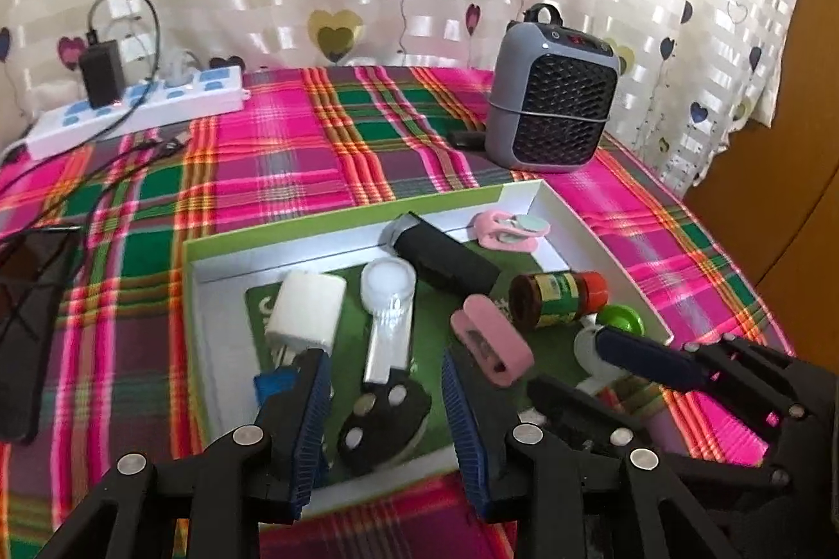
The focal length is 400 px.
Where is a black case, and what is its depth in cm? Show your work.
Position in the image: (444, 258)
Edge pixels: (385, 225), (491, 292)
Span in the image = √((491 - 385)² + (292 - 225)²) = 125 px
Physical span ≈ 7.3 cm
Distance from the camera = focal length × physical span / span in the image = 400 × 7.3 / 125 = 23.4 cm
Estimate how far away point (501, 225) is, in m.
0.244
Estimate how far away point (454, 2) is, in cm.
43.5
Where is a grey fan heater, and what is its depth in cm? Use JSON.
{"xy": [550, 104], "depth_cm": 27.6}
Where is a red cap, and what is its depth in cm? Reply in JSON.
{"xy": [596, 292], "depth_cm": 19.9}
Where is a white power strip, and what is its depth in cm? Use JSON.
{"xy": [139, 110], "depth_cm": 31.9}
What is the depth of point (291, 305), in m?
0.188
